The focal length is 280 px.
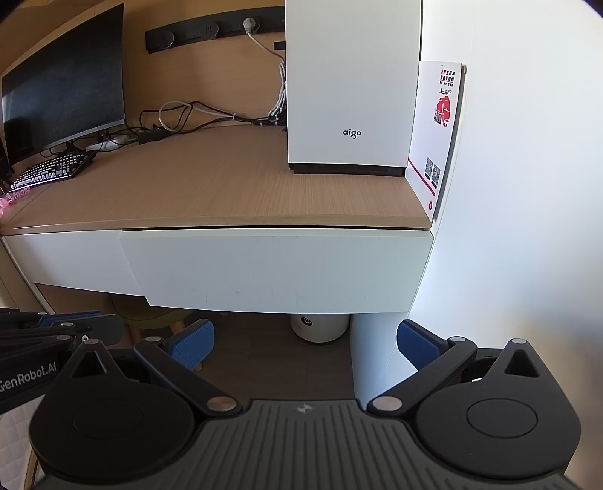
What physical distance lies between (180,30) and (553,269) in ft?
3.22

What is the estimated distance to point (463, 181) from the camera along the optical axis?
0.30 meters

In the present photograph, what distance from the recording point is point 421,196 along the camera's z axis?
0.41 meters

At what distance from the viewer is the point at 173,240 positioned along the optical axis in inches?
16.26

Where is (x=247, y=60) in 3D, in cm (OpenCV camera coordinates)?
(-17.3, -57.5, 67.4)

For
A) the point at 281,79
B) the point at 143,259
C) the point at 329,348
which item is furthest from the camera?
the point at 329,348

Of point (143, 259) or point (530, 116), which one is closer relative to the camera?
point (530, 116)

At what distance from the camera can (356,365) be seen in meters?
0.94

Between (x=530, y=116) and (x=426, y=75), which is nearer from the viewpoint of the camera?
(x=530, y=116)

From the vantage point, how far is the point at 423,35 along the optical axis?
324 mm

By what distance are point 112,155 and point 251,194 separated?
1.965ft

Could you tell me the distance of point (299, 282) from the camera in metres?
0.47

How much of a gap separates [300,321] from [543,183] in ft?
3.11

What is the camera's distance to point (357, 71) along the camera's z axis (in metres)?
0.38

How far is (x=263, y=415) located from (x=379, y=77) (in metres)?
0.48

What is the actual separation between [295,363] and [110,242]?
793 mm

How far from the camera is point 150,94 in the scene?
2.337ft

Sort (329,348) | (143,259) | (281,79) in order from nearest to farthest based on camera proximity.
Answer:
1. (143,259)
2. (281,79)
3. (329,348)

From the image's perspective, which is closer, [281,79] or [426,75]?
[426,75]

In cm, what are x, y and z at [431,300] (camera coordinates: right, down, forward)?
(18.4, 6.1, 39.7)

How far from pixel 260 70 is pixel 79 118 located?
613 millimetres

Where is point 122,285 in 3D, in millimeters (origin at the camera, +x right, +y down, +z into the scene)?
(-364, 53, 480)

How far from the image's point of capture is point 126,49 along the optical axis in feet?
1.94
